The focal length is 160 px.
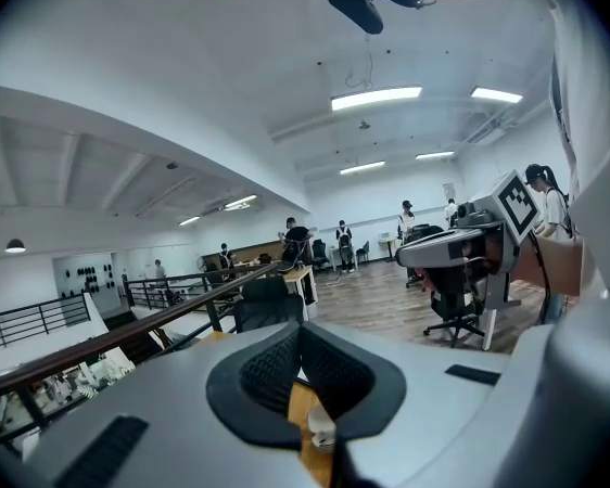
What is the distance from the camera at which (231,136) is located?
172.3cm

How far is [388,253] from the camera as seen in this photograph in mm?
5643

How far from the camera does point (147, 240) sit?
4.592 metres

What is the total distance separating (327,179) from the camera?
562.5cm

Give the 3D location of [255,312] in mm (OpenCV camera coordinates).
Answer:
(-351, 497, 1093)

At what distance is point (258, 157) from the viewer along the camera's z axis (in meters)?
2.418

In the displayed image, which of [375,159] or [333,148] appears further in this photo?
[375,159]

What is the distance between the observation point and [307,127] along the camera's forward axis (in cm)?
300.5

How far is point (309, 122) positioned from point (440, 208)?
17.761 ft

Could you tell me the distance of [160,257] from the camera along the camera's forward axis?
16.453 feet

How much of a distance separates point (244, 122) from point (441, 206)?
6.622 meters

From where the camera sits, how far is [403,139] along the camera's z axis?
3994mm

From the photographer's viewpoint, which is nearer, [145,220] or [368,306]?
[368,306]

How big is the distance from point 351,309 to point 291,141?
3.847 meters

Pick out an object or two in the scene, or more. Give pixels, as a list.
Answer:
- case (321,428)

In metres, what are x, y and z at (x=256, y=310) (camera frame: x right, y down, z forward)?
(-0.344, 0.483, 1.101)

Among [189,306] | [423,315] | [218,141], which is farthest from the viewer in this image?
[423,315]

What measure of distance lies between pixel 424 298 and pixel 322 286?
241.5 cm
